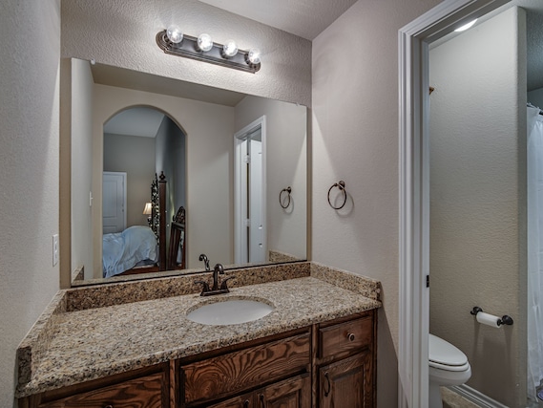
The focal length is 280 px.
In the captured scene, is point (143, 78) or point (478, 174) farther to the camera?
point (478, 174)

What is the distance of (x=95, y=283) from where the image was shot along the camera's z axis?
1.31 m

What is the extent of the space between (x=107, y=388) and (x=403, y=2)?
6.41 ft

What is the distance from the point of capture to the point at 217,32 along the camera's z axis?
1596 mm

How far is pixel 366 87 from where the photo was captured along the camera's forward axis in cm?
152

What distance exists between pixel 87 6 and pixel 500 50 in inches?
96.3

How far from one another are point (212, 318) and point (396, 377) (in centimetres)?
94

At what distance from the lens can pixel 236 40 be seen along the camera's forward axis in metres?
1.66

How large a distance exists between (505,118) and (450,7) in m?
1.10

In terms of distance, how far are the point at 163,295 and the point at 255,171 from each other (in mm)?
914

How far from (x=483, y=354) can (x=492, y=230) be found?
0.85 metres

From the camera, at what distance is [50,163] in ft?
3.47

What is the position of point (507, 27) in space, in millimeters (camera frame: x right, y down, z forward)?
(1526, -1145, 1867)

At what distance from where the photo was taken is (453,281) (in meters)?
2.13

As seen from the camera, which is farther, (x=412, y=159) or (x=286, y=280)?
(x=286, y=280)

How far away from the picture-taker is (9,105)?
65cm

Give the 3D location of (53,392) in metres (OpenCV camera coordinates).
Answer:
(-0.64, 0.55, 0.81)

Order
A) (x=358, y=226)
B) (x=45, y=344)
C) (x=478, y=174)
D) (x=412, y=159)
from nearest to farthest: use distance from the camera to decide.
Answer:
1. (x=45, y=344)
2. (x=412, y=159)
3. (x=358, y=226)
4. (x=478, y=174)

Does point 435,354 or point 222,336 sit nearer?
point 222,336

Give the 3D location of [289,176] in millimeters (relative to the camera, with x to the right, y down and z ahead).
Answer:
(122, -189, 1918)

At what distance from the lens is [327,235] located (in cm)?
178

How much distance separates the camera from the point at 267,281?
1747mm

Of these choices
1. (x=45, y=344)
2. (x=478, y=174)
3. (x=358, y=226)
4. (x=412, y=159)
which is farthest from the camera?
(x=478, y=174)
